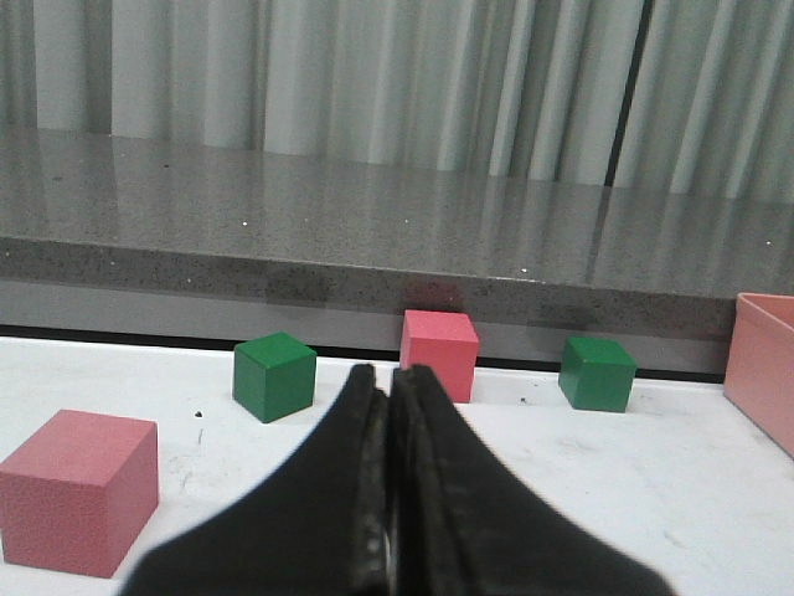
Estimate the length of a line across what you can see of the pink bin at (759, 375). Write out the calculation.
Real size ~ 12.5 cm
Opposite edges: (759, 294), (759, 426)
Apparent size = 426 - 294 = 132 px
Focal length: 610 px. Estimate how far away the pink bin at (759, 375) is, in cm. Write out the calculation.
Depth = focal length * real size / apparent size = 610 * 12.5 / 132 = 57.8 cm
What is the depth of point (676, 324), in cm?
59.5
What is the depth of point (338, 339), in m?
0.592
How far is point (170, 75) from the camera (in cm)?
109.1
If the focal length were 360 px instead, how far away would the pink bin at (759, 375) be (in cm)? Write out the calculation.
Depth = focal length * real size / apparent size = 360 * 12.5 / 132 = 34.1 cm
